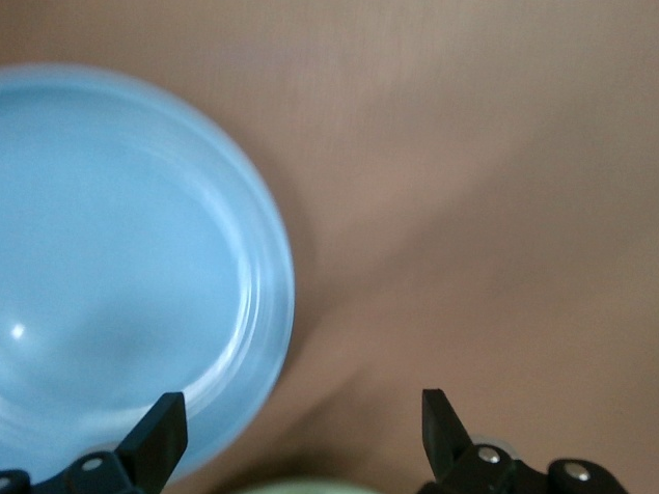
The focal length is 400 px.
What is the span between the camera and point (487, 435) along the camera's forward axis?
248mm

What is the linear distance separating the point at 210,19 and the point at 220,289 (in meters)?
0.137

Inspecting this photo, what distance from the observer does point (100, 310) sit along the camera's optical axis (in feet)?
0.673

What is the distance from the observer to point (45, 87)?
0.581 ft

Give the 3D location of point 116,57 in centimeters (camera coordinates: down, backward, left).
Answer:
(-9.4, -20.0, 10.6)

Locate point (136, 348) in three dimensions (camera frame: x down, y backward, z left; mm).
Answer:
(53, -209, 101)

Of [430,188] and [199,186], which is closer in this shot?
[199,186]

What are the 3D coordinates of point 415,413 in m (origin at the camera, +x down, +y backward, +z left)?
(0.101, -0.242, -0.052)

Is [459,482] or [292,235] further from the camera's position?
[292,235]

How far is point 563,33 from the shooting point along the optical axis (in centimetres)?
22.1

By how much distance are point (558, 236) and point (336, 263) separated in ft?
0.439

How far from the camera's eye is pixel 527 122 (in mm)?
226

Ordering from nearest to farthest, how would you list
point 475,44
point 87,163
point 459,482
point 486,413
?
1. point 459,482
2. point 87,163
3. point 475,44
4. point 486,413

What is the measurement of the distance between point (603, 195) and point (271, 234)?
197 mm

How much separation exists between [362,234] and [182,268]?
9.7 cm

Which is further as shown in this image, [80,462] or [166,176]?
[166,176]

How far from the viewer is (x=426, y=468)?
24.7cm

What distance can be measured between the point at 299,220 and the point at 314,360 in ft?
0.265

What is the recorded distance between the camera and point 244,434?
23.0 centimetres

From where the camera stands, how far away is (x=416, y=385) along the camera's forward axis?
23.9 cm

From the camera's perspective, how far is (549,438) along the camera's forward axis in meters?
0.254

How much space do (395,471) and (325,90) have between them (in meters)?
0.228

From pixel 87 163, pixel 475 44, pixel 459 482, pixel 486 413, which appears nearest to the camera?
pixel 459 482
